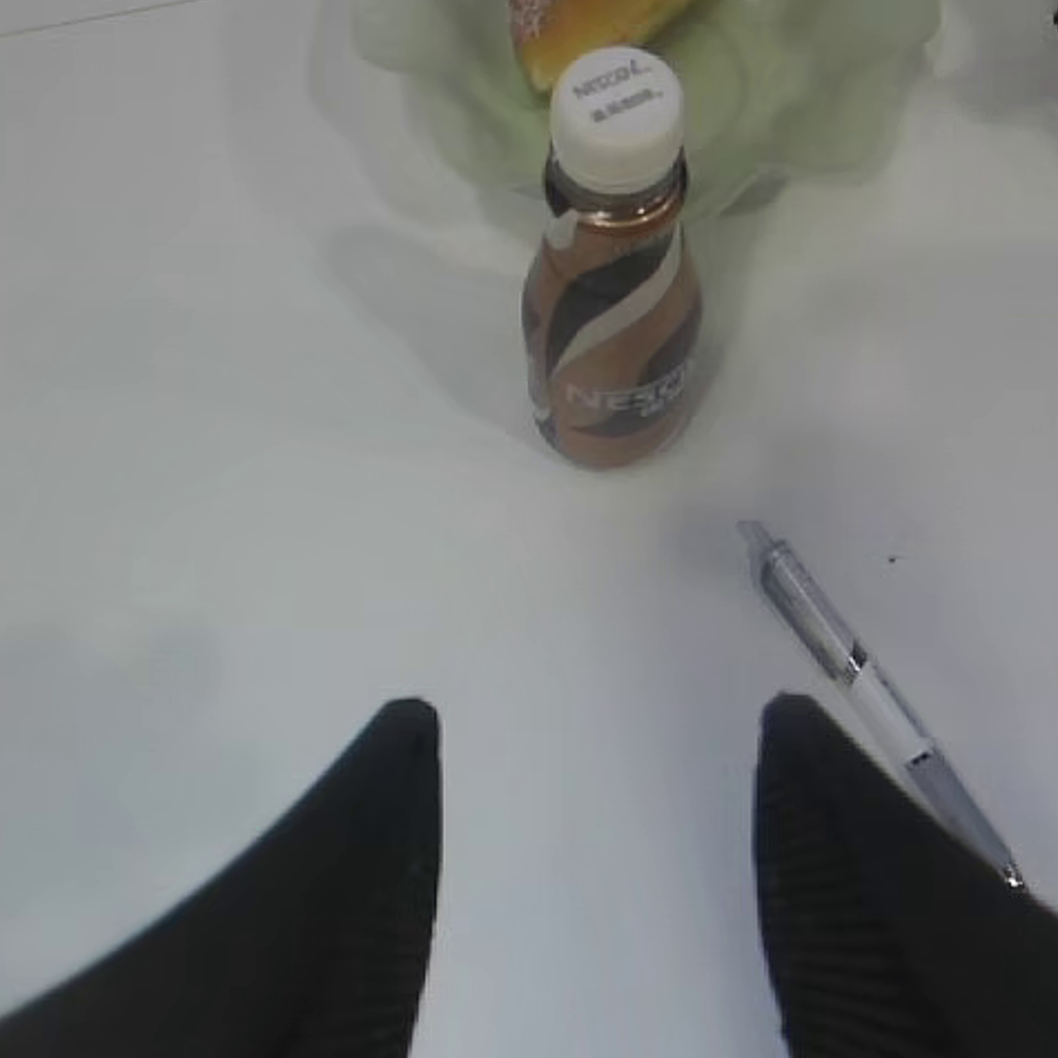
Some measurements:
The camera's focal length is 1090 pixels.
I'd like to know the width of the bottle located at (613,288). It's about 4.3 cm across.
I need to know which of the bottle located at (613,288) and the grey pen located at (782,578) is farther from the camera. The grey pen is the farther one.
